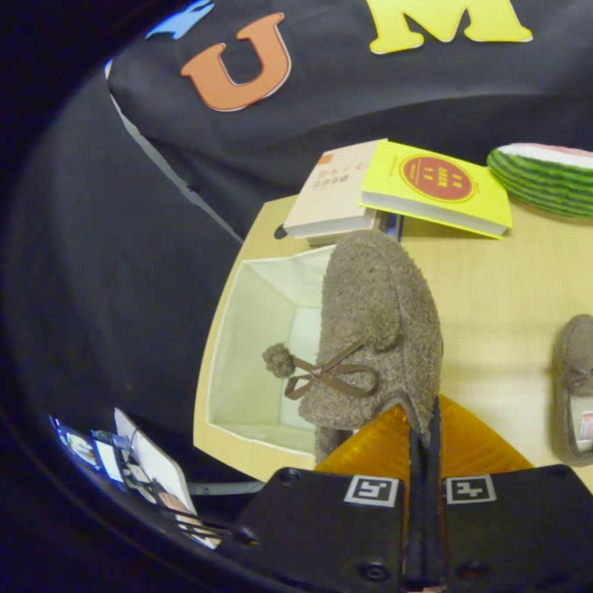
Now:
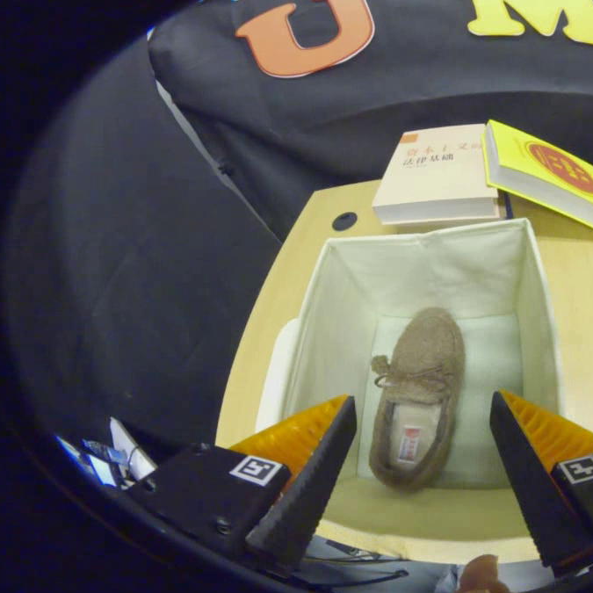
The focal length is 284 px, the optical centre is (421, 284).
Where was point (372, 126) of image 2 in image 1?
[301, 146]
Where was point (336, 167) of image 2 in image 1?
[280, 181]
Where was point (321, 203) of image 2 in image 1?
[267, 214]
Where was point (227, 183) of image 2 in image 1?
[194, 199]
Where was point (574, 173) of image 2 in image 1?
[445, 181]
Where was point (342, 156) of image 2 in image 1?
[283, 172]
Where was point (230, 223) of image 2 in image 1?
[201, 232]
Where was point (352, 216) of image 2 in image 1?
[287, 226]
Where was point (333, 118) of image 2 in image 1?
[270, 142]
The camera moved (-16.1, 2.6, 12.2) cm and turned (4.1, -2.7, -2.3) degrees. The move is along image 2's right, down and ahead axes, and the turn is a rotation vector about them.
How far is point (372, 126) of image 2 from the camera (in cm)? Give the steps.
In image 1: (301, 146)
Lens distortion: too large to triangulate
Depth ≈ 53.5 cm
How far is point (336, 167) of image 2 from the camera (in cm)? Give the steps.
In image 1: (280, 181)
Lens distortion: too large to triangulate
Depth ≈ 64.0 cm
